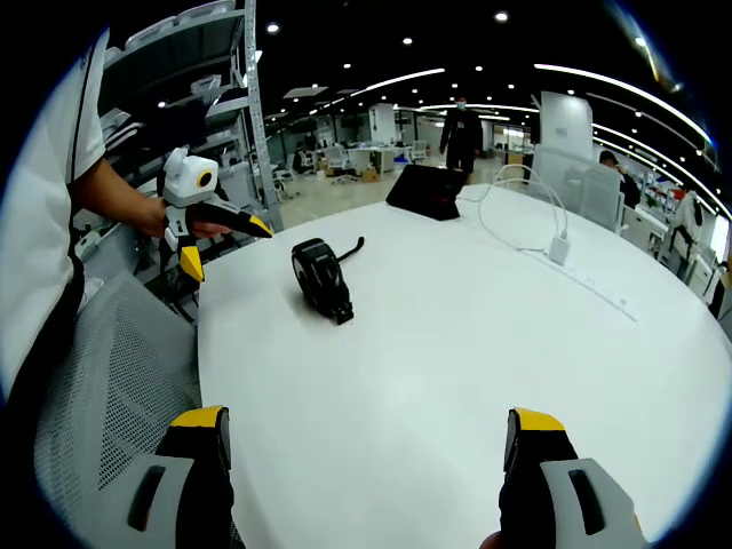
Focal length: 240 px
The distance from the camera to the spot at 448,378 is 0.22 m.
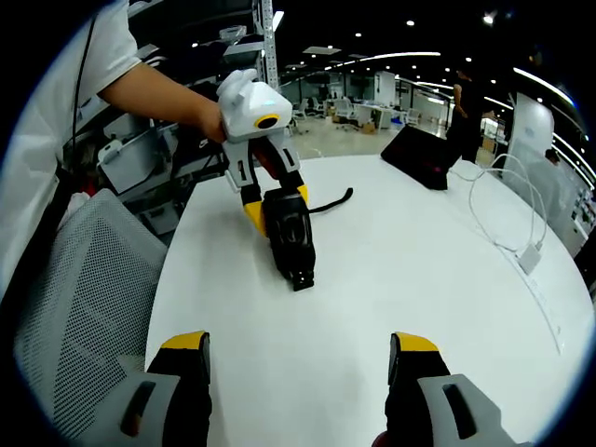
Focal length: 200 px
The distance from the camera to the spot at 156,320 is 0.18 m.
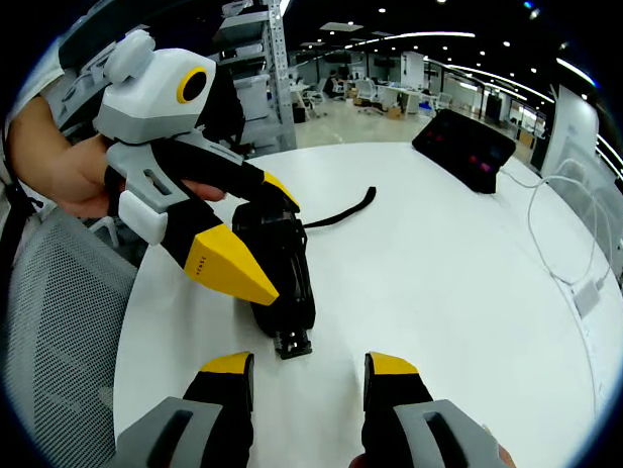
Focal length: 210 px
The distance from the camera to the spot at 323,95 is 4.36 m.
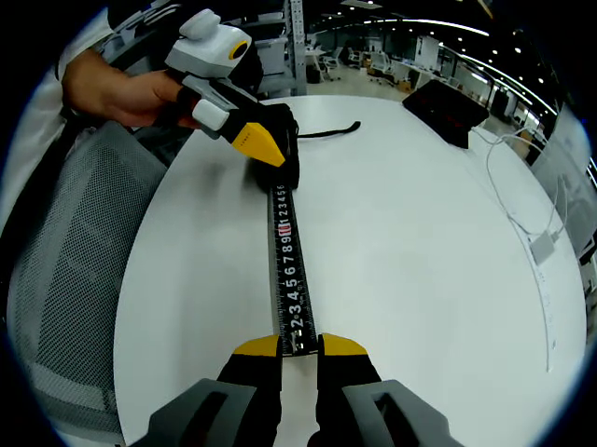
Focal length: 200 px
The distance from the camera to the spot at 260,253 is 0.18 m.
